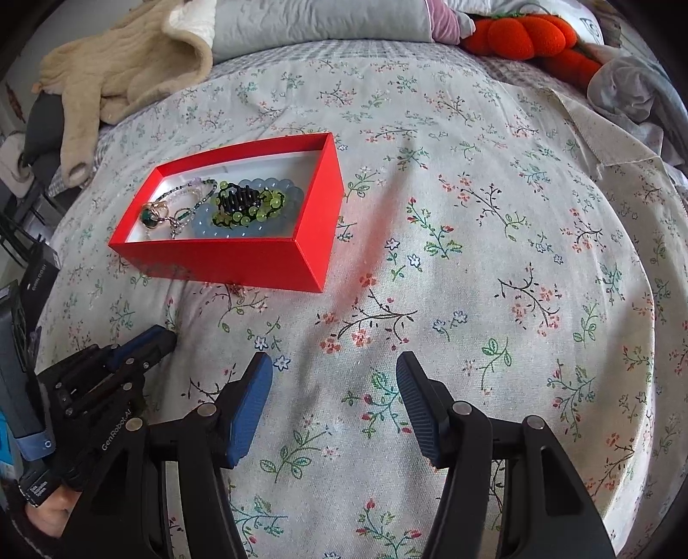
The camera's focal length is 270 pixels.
How far off is the floral sheet at (494, 267) from whoever took this picture? Report lengths in inches. About 6.3 inches
What's the range from the camera to the spot at (163, 402)? Report lengths in inches. About 5.6 inches
Please report the distance between the lens and the spot at (118, 192). Report lengths in inches. About 11.4 inches
Tell me which of the spot at (352, 147) and the spot at (228, 282) is more distant from the lens. The spot at (352, 147)
